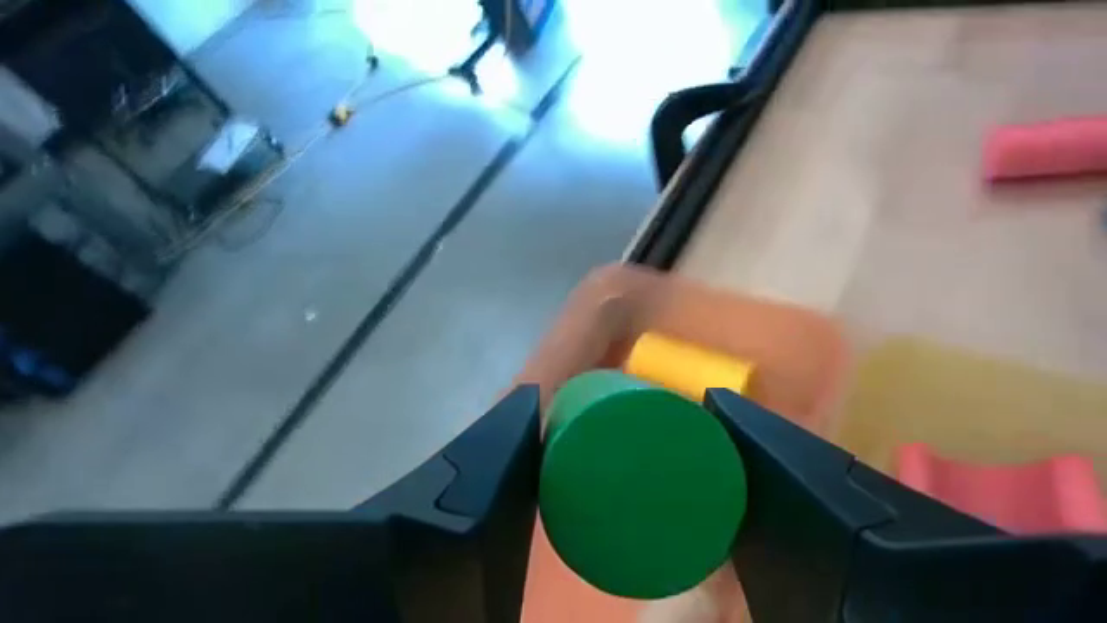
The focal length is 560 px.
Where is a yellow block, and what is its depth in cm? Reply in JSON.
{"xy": [689, 367], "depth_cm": 27.6}
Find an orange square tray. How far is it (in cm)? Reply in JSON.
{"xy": [760, 338], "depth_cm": 25.9}
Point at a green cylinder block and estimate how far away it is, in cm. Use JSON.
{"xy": [640, 485], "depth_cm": 7.7}
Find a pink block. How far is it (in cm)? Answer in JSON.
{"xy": [986, 485], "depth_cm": 21.6}
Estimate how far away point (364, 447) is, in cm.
144.2
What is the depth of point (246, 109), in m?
3.06
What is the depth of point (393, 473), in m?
1.36
